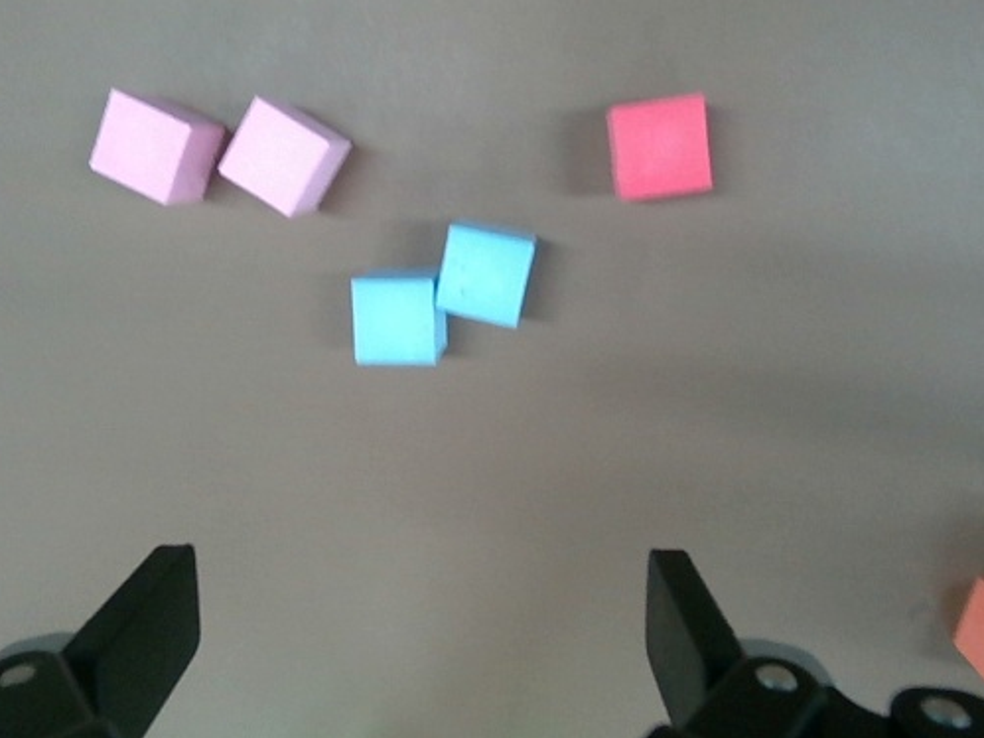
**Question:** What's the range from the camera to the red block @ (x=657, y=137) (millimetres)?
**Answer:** around 506 millimetres

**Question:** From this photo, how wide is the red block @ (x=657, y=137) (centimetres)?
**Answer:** around 6.2 centimetres

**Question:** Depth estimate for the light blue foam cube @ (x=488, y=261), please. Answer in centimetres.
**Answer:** around 53.7 centimetres

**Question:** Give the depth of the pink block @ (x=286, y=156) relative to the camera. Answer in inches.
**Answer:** around 21.1 inches

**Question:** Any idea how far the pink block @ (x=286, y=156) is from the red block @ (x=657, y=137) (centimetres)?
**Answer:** around 25.4 centimetres

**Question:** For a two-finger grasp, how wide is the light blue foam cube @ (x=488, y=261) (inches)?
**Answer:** around 2.4 inches

